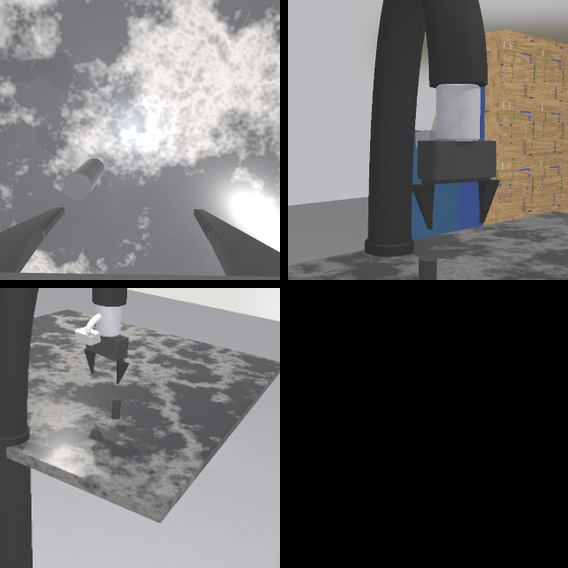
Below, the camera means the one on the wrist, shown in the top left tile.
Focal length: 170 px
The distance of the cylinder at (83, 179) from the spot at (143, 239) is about 12 cm.
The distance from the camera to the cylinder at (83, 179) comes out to 15 cm.
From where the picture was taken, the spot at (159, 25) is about 18 cm away.
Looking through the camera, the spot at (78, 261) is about 21 cm away.
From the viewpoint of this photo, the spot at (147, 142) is 20 cm away.
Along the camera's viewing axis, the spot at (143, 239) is 21 cm out.
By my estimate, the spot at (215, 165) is 20 cm from the camera.
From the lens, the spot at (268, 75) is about 19 cm away.
